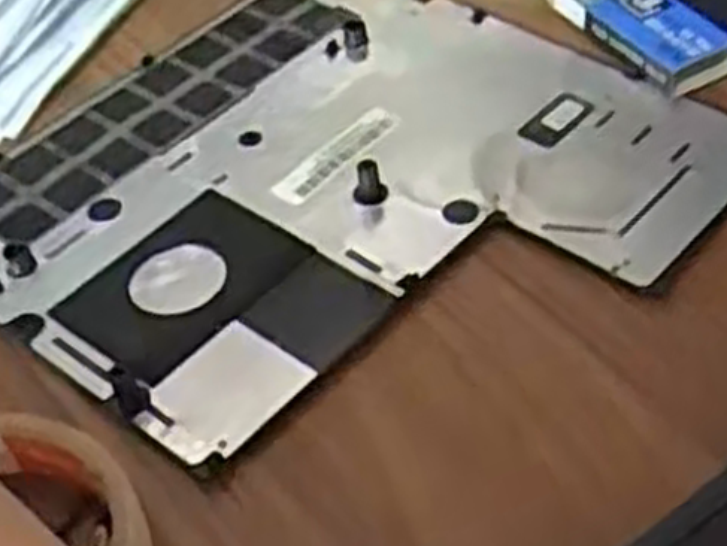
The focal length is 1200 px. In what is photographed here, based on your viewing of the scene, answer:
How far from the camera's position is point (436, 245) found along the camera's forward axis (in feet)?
1.23

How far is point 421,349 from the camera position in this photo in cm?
34.5

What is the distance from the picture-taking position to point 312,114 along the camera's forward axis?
0.43 metres

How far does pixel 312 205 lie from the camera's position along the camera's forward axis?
15.55 inches

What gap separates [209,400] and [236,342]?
2.3 centimetres

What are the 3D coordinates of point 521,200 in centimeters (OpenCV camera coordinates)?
(5.1, -2.3, 38.3)

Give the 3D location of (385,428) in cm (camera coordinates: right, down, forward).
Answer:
(0.6, 4.3, 32.6)

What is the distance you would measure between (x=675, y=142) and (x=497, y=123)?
6.0 cm

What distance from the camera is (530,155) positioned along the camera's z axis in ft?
1.31

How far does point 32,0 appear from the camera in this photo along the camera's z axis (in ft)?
1.56

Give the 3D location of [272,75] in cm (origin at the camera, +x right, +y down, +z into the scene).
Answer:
(-3.3, -7.3, 44.7)

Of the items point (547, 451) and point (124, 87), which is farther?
point (124, 87)

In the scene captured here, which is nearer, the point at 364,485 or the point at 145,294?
the point at 364,485

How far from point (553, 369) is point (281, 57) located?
0.18 metres

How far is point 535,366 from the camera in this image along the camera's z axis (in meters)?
0.33

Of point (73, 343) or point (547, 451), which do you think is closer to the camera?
point (547, 451)

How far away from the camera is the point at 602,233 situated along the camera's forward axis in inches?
14.44

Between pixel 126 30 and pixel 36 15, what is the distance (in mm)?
34

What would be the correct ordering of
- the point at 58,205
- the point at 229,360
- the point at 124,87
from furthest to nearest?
the point at 124,87, the point at 58,205, the point at 229,360

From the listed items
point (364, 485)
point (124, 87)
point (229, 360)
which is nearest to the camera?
point (364, 485)

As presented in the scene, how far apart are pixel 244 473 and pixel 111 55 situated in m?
0.21

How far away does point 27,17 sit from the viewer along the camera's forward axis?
0.47 m

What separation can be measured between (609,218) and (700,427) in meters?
0.08
